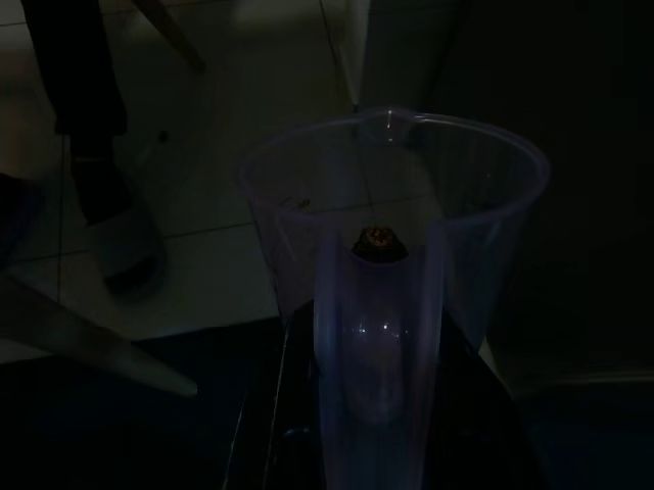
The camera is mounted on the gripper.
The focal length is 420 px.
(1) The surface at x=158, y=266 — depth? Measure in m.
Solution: Somewhere near 0.702m.
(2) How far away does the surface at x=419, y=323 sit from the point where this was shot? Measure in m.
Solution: Roughly 0.075m from the viewpoint.
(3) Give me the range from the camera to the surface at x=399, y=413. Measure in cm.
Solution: Close to 7.8cm.
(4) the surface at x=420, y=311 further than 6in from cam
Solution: no
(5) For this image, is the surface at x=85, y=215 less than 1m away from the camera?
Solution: yes
